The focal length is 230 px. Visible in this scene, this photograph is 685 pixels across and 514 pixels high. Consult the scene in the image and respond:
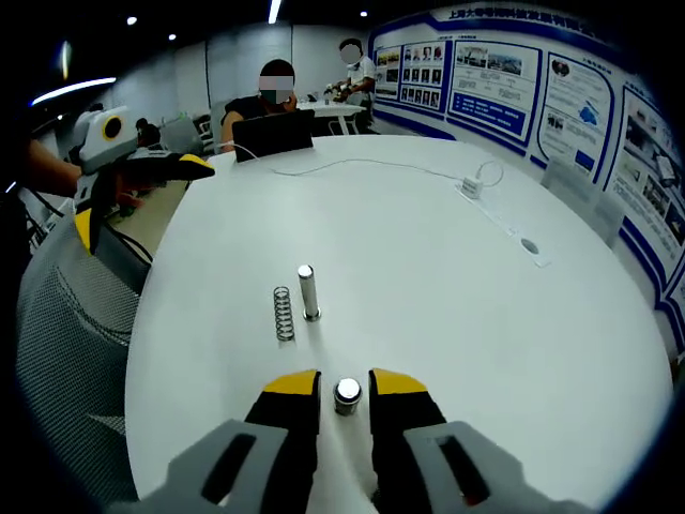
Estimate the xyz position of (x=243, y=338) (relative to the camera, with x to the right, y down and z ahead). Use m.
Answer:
(-0.093, 0.066, 0.180)

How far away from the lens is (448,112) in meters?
2.09

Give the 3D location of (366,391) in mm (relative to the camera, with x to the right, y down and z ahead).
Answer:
(15, 97, 154)

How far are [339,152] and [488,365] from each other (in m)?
0.58

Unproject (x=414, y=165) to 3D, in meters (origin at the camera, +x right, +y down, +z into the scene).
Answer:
(0.171, -0.251, 0.510)

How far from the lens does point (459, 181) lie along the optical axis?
46.4 centimetres

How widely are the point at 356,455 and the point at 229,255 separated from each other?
10.05 inches

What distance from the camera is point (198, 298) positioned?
0.21 m

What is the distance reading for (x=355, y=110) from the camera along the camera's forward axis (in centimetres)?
176.0

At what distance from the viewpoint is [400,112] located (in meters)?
2.98

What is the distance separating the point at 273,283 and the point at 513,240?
37.4 centimetres

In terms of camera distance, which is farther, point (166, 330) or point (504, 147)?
point (504, 147)

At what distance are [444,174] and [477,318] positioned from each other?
0.41 metres

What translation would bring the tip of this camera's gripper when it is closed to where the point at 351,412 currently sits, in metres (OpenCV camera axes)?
(-0.001, 0.044, 0.011)

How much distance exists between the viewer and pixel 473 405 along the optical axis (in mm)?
139

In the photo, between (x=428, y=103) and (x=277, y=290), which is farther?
(x=428, y=103)

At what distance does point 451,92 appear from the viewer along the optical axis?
6.224 feet

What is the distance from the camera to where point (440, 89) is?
6.611 ft

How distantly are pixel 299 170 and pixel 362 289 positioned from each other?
345 millimetres

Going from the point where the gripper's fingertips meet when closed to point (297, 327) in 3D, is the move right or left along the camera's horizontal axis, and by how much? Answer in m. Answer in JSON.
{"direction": "left", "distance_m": 0.048}

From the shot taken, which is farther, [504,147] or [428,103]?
[428,103]

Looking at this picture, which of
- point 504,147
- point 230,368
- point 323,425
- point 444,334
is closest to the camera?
point 323,425

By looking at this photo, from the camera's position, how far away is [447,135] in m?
2.29

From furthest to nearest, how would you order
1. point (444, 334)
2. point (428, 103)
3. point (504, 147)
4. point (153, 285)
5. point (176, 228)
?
1. point (428, 103)
2. point (504, 147)
3. point (176, 228)
4. point (153, 285)
5. point (444, 334)

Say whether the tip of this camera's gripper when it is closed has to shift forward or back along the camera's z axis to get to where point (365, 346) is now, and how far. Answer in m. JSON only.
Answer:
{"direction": "forward", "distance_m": 0.057}

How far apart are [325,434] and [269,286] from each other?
153 mm

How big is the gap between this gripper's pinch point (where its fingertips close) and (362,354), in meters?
0.05
